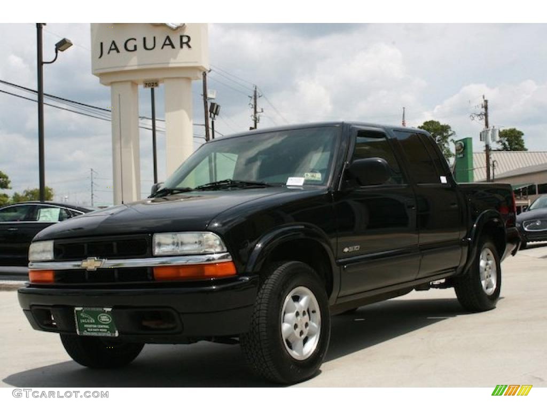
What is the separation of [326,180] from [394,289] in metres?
1.21

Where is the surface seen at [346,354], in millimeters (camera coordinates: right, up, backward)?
(583, -1185, -5578)

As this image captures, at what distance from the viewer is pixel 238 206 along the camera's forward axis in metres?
4.49

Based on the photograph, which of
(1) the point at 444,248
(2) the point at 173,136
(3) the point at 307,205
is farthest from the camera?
(2) the point at 173,136

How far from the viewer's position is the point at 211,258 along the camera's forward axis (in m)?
4.16

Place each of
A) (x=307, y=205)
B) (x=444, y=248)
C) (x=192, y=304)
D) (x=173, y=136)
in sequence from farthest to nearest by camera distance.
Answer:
(x=173, y=136) > (x=444, y=248) > (x=307, y=205) > (x=192, y=304)

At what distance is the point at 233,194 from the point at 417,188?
2013 millimetres

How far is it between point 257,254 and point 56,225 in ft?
5.13

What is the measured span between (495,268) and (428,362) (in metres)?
2.84

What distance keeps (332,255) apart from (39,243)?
2056 mm

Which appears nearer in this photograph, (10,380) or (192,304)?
(192,304)

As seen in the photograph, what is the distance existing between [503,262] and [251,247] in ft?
35.7

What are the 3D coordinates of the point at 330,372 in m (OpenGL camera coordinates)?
(0.40, -1.17, -4.91)

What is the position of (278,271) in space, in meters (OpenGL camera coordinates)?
(0.03, -0.43, -4.46)

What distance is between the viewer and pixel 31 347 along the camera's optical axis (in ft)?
21.8

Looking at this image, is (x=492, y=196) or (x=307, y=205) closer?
(x=307, y=205)

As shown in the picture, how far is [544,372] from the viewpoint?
15.2 ft

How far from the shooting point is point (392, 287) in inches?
228

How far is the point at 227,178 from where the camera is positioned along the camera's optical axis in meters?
5.63

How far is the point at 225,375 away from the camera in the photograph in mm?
5035

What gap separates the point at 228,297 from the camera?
414cm

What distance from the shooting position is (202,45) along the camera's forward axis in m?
27.6

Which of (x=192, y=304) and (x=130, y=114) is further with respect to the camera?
(x=130, y=114)
